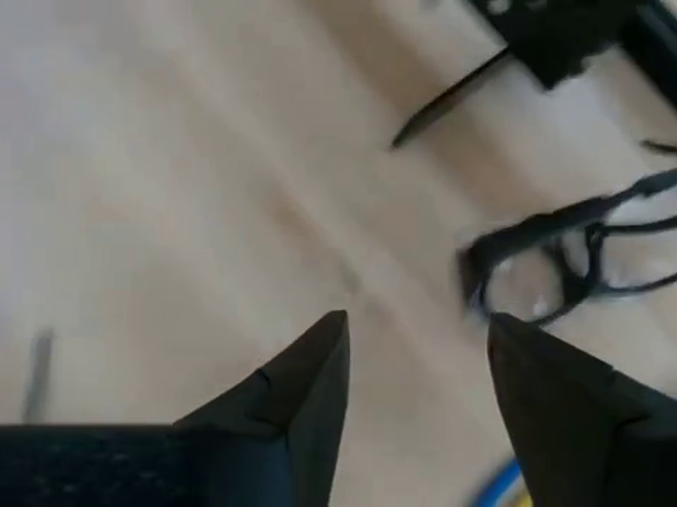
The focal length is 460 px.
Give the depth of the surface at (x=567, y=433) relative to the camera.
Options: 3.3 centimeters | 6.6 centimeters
6.6 centimeters

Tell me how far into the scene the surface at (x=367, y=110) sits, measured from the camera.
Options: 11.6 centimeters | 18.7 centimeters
18.7 centimeters

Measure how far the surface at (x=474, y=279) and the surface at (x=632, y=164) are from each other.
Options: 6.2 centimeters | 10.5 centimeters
10.5 centimeters

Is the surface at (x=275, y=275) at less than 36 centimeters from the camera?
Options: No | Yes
Yes

